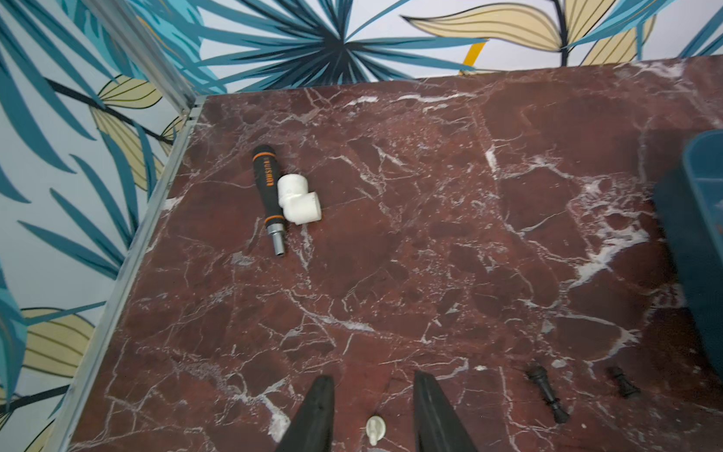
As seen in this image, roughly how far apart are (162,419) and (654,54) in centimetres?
80.1

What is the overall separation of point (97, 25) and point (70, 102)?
4.83 inches

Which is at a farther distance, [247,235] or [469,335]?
[247,235]

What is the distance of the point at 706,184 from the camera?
319 mm

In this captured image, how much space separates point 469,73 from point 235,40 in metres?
0.38

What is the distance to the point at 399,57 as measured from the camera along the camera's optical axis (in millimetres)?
466

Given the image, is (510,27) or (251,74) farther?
(251,74)

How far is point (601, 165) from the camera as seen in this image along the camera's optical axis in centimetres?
35.6

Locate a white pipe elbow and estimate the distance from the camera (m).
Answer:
[299,200], 0.360 m

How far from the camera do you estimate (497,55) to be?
45.1 cm

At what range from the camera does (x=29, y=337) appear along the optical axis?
1.144 ft

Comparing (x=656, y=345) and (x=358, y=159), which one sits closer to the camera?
(x=656, y=345)

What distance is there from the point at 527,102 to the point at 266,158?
14.94 inches

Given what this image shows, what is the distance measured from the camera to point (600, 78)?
41.4cm

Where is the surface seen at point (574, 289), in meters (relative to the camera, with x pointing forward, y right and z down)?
(0.301, 0.226, 0.063)

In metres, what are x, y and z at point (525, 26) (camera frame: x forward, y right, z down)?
(0.413, 0.242, -0.275)

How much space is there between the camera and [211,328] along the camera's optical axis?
344 mm

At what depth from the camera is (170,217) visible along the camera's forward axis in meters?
0.42
